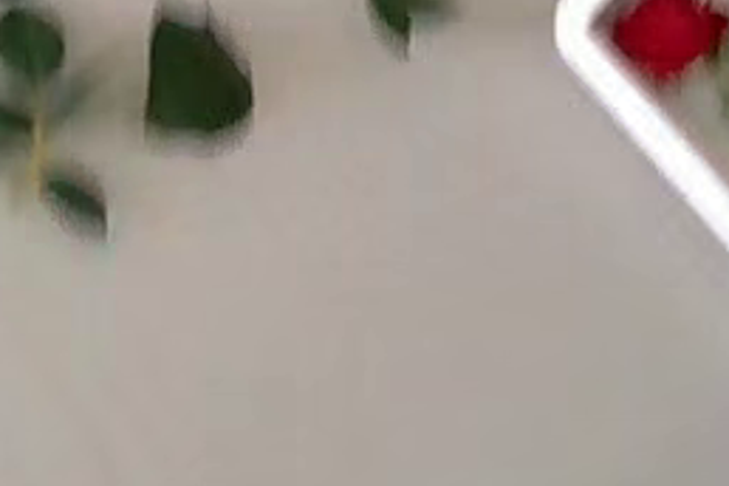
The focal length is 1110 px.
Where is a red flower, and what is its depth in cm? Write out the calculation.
Pixel: (668, 32)
Endpoints: (641, 0), (699, 58)
Span in pixels = √((699 − 641)² + (58 − 0)²) = 82 px
Real span ≈ 5.9 cm
Depth = focal length × real span ÷ span in pixels = 1110 × 5.9 ÷ 82 = 79.9 cm
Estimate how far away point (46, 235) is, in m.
0.59
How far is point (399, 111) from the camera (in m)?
0.74
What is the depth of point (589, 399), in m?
0.69
